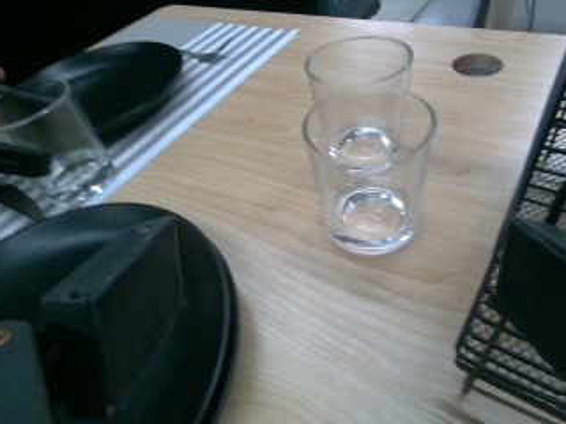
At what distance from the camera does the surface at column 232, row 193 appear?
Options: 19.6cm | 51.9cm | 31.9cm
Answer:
31.9cm
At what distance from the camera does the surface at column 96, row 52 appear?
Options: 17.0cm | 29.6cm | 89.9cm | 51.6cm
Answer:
51.6cm
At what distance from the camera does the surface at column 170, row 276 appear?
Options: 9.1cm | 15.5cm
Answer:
9.1cm
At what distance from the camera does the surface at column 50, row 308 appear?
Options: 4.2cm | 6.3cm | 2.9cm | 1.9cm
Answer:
6.3cm
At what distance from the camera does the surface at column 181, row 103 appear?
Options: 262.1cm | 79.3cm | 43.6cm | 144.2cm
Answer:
43.6cm
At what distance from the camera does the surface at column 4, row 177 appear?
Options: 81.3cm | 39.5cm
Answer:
39.5cm
